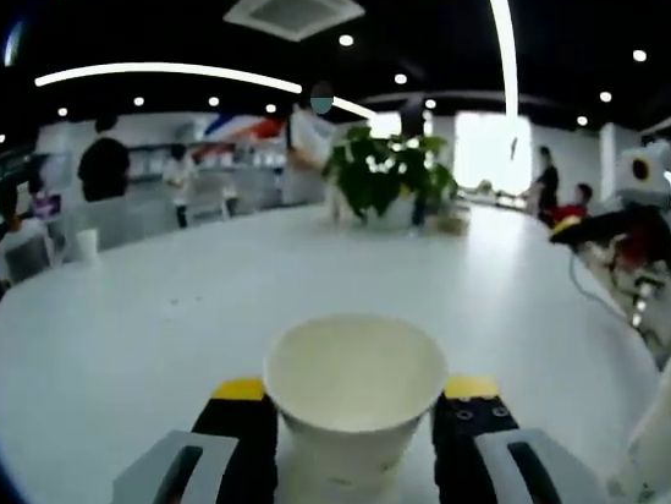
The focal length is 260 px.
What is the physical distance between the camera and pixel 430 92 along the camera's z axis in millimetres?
3881

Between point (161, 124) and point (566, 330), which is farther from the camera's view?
point (161, 124)

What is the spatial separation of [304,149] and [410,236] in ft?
3.07

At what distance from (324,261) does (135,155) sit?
469.0 centimetres

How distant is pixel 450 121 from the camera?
462.6cm

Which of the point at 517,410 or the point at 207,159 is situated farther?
the point at 207,159

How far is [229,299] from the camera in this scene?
32.2 centimetres

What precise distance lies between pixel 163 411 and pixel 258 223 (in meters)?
0.77

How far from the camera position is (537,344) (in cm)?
20.3

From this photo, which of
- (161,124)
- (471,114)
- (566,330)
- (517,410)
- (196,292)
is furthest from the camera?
(471,114)

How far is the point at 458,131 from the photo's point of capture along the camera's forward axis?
14.959 ft

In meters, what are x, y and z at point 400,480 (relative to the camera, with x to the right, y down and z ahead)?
(0.035, 0.126, 0.100)

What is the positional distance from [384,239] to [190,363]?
522 millimetres

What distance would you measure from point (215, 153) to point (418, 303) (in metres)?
5.29

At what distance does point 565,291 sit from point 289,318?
1.470 feet

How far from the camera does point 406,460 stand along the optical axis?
4.44 inches

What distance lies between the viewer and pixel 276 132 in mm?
5520

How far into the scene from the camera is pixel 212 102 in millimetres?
4119

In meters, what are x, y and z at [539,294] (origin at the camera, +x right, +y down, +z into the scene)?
(0.323, 0.062, 0.315)

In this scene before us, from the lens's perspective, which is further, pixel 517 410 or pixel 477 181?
pixel 477 181

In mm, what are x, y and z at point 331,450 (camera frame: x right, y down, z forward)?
(-2, 66, 69)

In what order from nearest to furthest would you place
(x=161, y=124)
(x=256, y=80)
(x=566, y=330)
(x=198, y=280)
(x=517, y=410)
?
(x=517, y=410) → (x=566, y=330) → (x=198, y=280) → (x=256, y=80) → (x=161, y=124)

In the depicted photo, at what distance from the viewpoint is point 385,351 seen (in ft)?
0.34
